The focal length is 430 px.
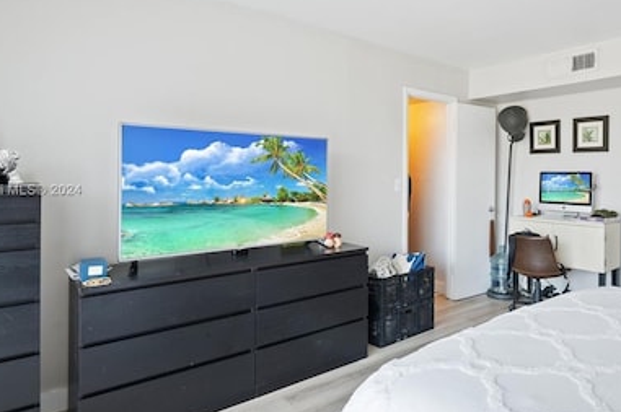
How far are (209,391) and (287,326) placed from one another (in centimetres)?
53

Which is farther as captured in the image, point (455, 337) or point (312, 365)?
point (312, 365)

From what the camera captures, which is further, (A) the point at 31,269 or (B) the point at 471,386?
(A) the point at 31,269

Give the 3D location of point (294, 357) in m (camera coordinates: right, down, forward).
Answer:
(-0.07, 0.93, 2.75)

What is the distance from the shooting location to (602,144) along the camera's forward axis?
368 cm

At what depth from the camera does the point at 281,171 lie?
9.59 ft

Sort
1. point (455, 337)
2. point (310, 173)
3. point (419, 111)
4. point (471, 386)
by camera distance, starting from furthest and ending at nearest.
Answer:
point (419, 111) > point (310, 173) > point (455, 337) > point (471, 386)

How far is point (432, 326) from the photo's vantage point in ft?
11.5

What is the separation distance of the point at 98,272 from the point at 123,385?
0.55 meters

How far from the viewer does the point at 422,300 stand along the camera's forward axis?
3.42 metres

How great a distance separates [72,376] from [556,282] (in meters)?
4.06

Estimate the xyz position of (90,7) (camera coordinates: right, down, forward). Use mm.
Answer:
(-1192, -1126, 2681)

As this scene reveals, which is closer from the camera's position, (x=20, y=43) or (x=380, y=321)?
(x=20, y=43)

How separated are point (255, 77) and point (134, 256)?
1.47 m

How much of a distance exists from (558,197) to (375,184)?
1.97 m

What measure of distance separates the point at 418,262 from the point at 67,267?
228 centimetres

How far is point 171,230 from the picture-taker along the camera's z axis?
2.60 metres

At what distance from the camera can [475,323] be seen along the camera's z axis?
3.60m

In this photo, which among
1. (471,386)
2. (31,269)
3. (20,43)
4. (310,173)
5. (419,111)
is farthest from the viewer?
(419,111)

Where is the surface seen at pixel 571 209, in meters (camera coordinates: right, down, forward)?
(2.65, 0.04, 3.94)

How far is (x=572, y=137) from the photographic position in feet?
12.9

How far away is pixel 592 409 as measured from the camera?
96 centimetres

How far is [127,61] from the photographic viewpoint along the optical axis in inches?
109
